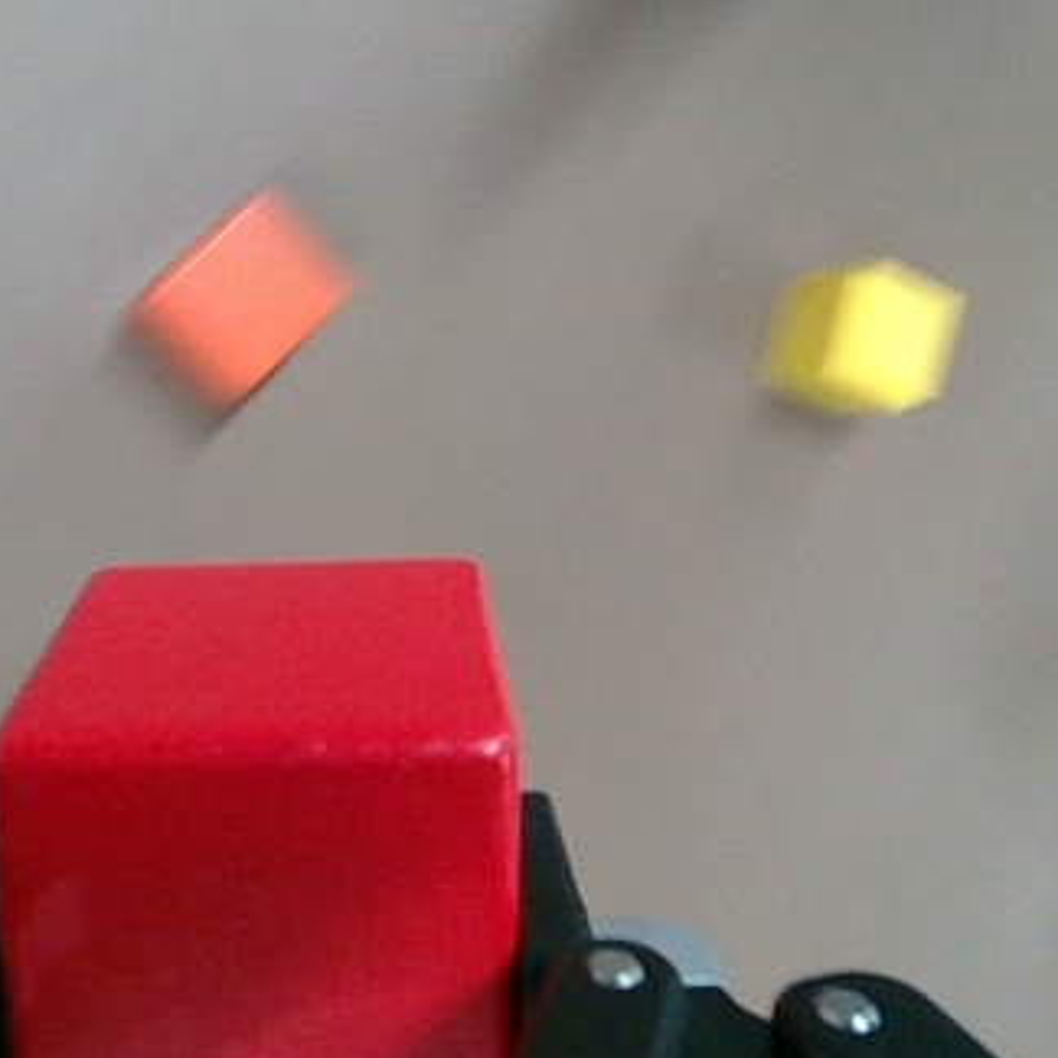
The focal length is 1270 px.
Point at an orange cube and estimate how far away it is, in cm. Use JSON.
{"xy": [256, 285], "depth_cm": 45.1}
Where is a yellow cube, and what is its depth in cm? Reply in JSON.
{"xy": [863, 334], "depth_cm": 54.9}
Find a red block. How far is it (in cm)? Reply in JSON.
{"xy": [256, 772], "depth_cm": 11.9}
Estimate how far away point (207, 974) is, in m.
0.122
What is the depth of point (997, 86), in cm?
64.4
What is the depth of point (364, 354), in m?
0.514
